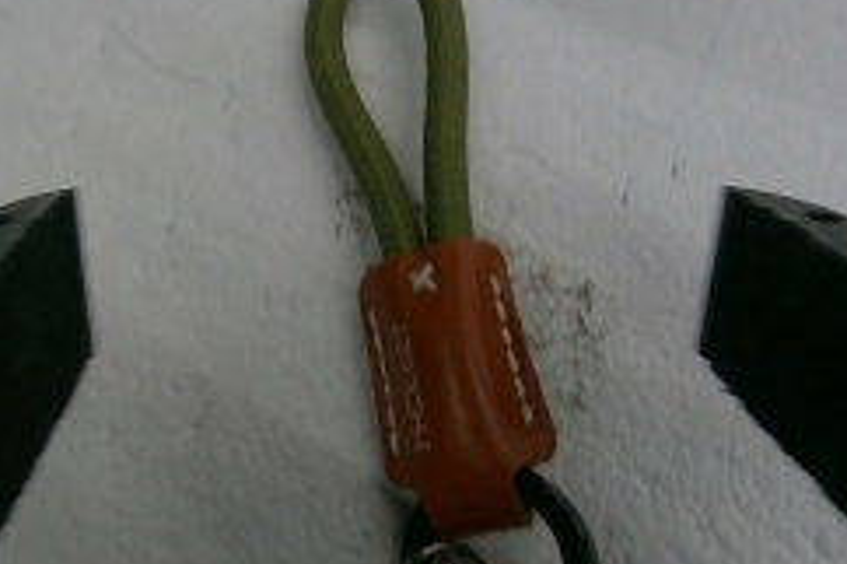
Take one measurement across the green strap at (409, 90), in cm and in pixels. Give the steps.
Real size: about 2.6 cm
Endpoints: (320, 98), (466, 86)
Size in pixels = sqrt((466 - 320)^2 + (98 - 86)^2) = 146 px
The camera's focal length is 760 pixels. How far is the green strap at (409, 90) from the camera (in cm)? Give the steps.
Distance = focal length * real size / size in pixels = 760 * 2.6 / 146 = 13.5 cm
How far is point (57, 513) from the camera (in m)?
0.114
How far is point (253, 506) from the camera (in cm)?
11.3
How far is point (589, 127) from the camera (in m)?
0.135
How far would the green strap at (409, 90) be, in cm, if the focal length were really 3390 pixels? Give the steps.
Distance = focal length * real size / size in pixels = 3390 * 2.6 / 146 = 60.4 cm
